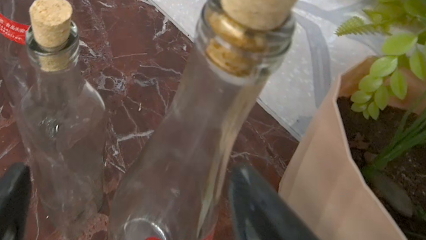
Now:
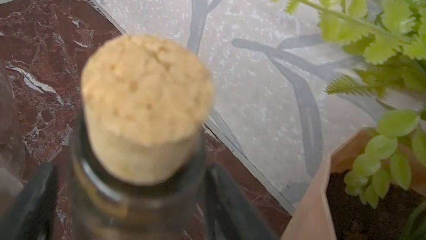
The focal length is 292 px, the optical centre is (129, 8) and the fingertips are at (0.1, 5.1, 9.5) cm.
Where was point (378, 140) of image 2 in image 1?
[381, 61]
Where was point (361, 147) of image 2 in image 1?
[366, 71]
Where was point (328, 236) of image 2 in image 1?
[339, 136]
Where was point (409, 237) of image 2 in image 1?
[402, 134]
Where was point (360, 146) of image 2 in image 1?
[364, 71]
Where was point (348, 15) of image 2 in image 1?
out of view
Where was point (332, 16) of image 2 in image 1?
out of view
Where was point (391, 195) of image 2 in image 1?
[388, 114]
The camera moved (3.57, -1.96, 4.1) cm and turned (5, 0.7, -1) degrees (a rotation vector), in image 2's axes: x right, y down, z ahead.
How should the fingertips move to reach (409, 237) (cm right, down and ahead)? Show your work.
In image 1: (402, 134)
Lens distortion: small
With the camera's turn undone = (402, 134) rotated by (-5, -0.7, 1) degrees = (405, 169)
Disparity in y = 169 - 237 = -68 px
Pixels from centre = 169 - 8 = 161 px
Depth = (focal length · move down - pixels from centre · move ahead) / disparity = (292 · (-1.96) - 161 · 4.1) / (-68) = (-572.32 - 660.1) / (-68) = -1232.42 / (-68) = 18.1 cm
Right of the camera ≈ 17.5 cm
Down from the camera ≈ 13.3 cm
Offset = (right, down, depth) - fingertips = (17.5, 13.3, 18.1) - (0.1, 5.1, 9.5) = (17.4, 8.2, 8.6) cm
Would closing now pinch that exact spot? no
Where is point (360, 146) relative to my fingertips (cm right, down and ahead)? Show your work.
In image 1: (364, 71)
Lens distortion: small
With the camera's turn undone = (364, 71) rotated by (-5, -0.7, 1) degrees = (362, 102)
Disparity in y = 102 - 146 = -44 px
Pixels from centre = 102 - 8 = 94 px
Depth = (focal length · move down - pixels from centre · move ahead) / disparity = (292 · (-1.96) - 94 · 4.1) / (-44) = (-572.32 - 385.4) / (-44) = -957.72 / (-44) = 21.8 cm
Right of the camera ≈ 17.3 cm
Down from the camera ≈ 9.6 cm
Offset = (right, down, depth) - fingertips = (17.3, 9.6, 21.8) - (0.1, 5.1, 9.5) = (17.2, 4.5, 12.3) cm
Would closing now pinch that exact spot? no
